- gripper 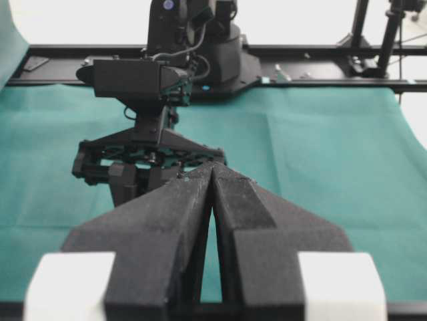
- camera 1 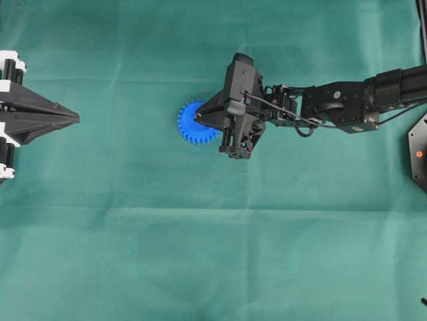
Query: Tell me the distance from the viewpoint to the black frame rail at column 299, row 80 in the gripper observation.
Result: About 0.719 m
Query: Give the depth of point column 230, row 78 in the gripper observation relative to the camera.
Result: About 0.682 m
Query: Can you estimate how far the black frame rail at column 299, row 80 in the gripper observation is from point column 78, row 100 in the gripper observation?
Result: About 0.365 m
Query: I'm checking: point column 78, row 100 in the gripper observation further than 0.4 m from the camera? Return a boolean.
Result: True
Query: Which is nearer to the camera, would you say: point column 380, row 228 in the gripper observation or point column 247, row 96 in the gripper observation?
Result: Point column 380, row 228 in the gripper observation
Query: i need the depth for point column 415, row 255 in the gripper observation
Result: About 0.445 m
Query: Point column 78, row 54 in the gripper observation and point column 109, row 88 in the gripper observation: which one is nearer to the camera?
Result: Point column 109, row 88 in the gripper observation
